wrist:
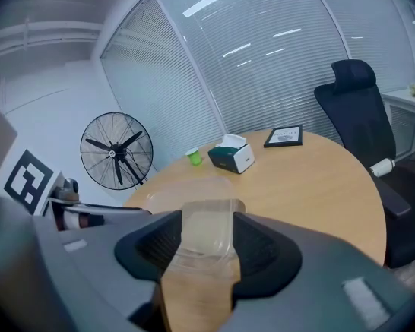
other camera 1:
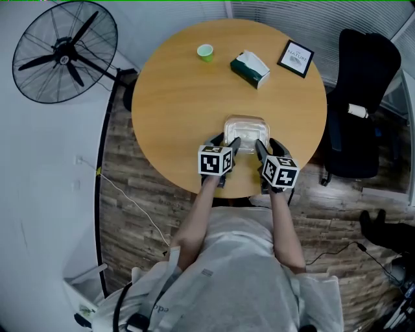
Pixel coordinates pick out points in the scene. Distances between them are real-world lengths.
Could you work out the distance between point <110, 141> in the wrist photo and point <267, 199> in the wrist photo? approximately 125.3 cm
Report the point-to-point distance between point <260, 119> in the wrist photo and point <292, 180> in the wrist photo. approximately 64.0 cm
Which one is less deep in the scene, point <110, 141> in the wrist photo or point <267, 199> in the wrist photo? point <267, 199> in the wrist photo
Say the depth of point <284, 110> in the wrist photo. approximately 64.9 cm
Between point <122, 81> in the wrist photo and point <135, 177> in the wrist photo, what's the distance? approximately 107.0 cm
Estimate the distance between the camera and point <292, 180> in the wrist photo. approximately 24.9 cm
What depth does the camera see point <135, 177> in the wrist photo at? approximately 110.0 cm
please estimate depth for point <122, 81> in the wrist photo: approximately 89.6 cm
